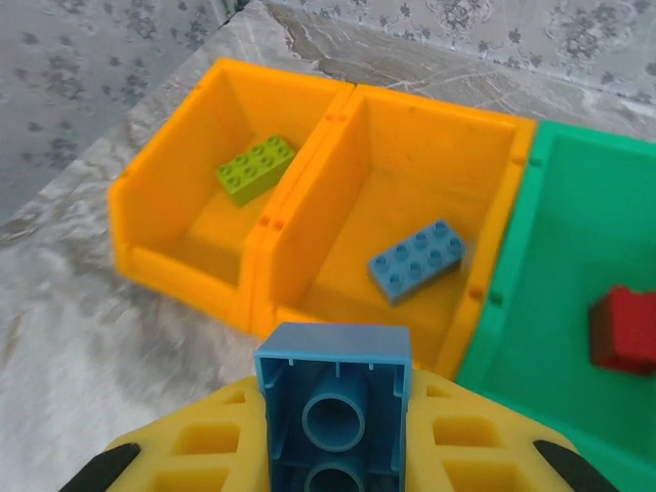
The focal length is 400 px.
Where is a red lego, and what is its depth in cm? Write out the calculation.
Pixel: (622, 318)
Opposite edges: (622, 287), (622, 370)
Size in the image = 370 − 287 = 83 px
True size ≈ 4.8 cm
Depth = focal length × true size / size in the image = 400 × 4.8 / 83 = 23.1 cm
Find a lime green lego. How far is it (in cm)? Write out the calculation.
Pixel: (253, 171)
Opposite edges: (225, 189), (292, 149)
Size in the image = √((292 − 225)² + (189 − 149)²) = 78 px
True size ≈ 6.4 cm
Depth = focal length × true size / size in the image = 400 × 6.4 / 78 = 32.8 cm
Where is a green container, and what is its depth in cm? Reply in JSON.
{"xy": [581, 230], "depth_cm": 27.6}
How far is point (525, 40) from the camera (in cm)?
37.0
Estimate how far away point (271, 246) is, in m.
0.224
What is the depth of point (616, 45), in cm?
33.1
